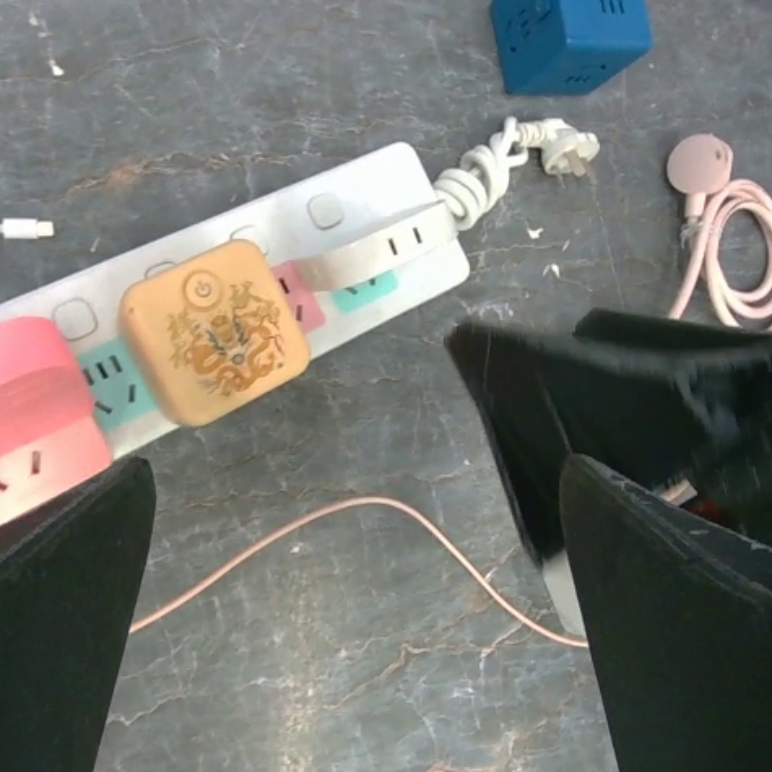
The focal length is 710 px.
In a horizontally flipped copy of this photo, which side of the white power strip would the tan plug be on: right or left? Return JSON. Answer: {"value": "right"}
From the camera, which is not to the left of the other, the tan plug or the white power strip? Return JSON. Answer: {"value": "the white power strip"}
